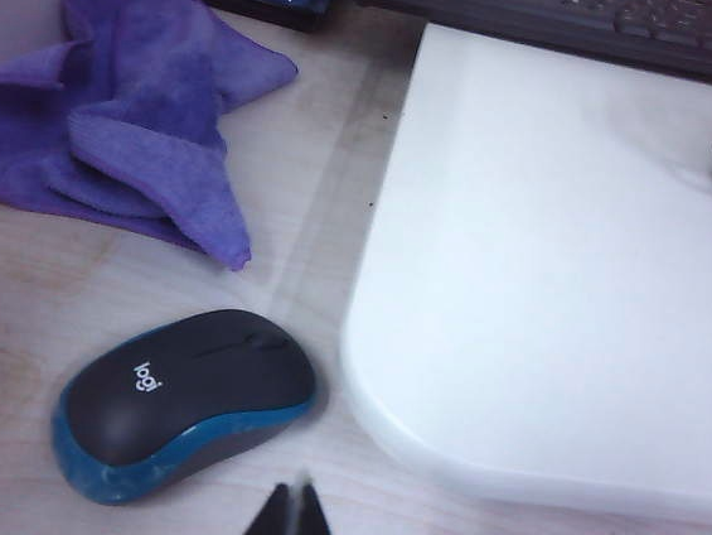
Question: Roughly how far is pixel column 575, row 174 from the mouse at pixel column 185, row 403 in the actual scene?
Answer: about 21.6 cm

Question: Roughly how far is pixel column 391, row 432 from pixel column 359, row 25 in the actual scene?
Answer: about 42.4 cm

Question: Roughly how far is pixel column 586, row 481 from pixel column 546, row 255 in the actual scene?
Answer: about 9.9 cm

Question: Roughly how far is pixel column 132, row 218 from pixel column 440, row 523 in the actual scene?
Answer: about 20.7 cm

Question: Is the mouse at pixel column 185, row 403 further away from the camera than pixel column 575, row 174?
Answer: no

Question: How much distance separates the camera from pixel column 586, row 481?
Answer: about 17.4 cm

